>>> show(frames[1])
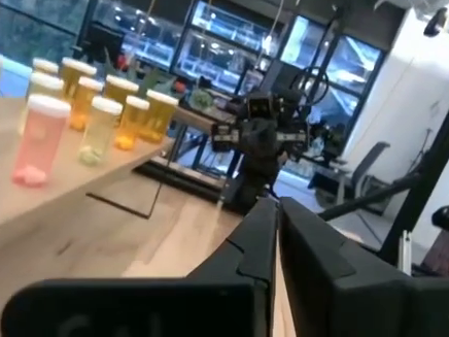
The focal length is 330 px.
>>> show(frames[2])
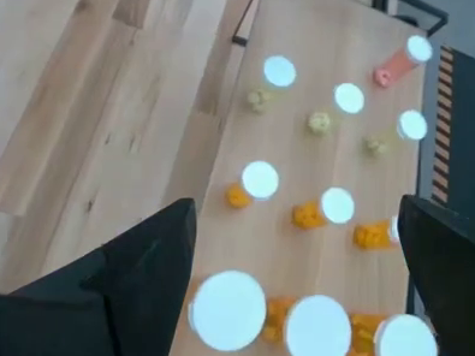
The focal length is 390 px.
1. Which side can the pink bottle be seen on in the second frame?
Right
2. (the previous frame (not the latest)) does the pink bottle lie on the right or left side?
Left
